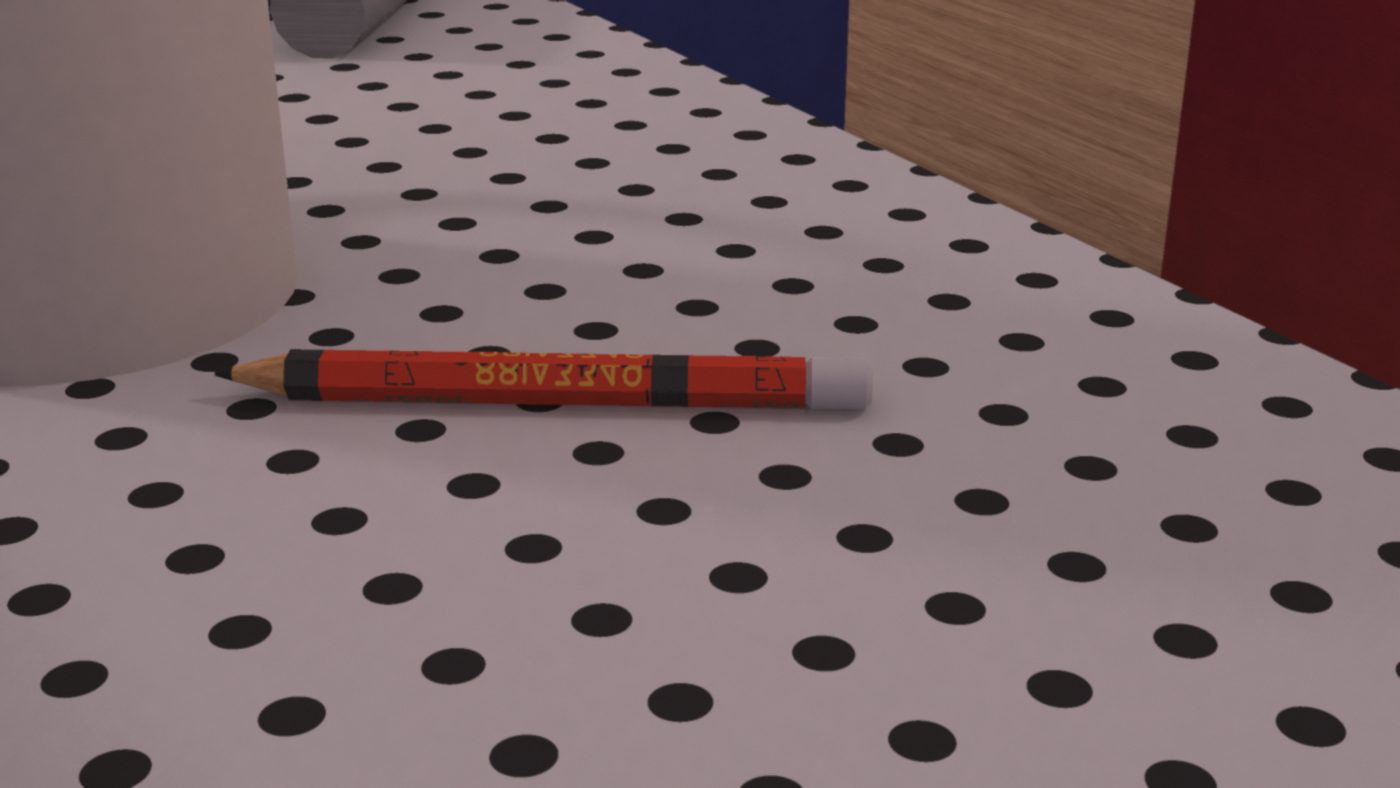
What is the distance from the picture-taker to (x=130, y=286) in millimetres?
300

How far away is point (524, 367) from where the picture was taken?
0.951 ft

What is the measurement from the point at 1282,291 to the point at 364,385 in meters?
1.96

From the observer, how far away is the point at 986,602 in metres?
0.24

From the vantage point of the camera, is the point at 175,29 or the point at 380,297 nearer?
the point at 175,29

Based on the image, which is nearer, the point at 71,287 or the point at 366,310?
the point at 71,287

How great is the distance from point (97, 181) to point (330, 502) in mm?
72

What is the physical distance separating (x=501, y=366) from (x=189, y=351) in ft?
0.20

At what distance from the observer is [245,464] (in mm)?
275

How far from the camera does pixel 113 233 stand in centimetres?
29.4

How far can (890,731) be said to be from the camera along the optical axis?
0.21 m

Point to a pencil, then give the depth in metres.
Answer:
[562,379], 0.290 metres

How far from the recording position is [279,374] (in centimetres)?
29.1

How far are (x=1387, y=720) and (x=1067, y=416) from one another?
8.6 centimetres

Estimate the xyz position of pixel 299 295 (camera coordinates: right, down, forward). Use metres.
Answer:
(-0.077, -0.019, 0.337)

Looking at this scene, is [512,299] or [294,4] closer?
[512,299]

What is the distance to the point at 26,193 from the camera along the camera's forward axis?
0.29 meters

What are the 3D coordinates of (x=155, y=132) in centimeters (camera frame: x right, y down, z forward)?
(-9.1, -4.3, 29.3)
